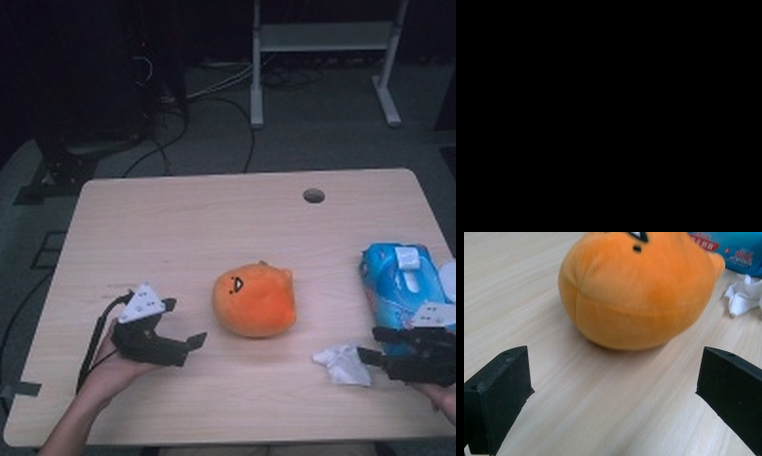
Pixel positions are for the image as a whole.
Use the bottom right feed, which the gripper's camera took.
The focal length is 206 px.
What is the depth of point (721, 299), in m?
0.270
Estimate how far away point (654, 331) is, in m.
0.156
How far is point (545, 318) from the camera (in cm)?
22.6
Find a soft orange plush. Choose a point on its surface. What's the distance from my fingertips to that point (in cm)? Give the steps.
Where the fingertips would meet: pixel (613, 356), depth ≈ 11.4 cm
Soft orange plush: pixel (637, 290), depth ≈ 13.7 cm
Ahead = object depth − fingertip depth = 13.7 − 11.4 = 2.3 cm
Right of the fingertips ≈ 1.8 cm
Down from the fingertips ≈ -4.2 cm
Straight-line distance = √(ahead² + right² + down²) = √(2.3² + 1.8² + (-4.2)²) = 5.1 cm
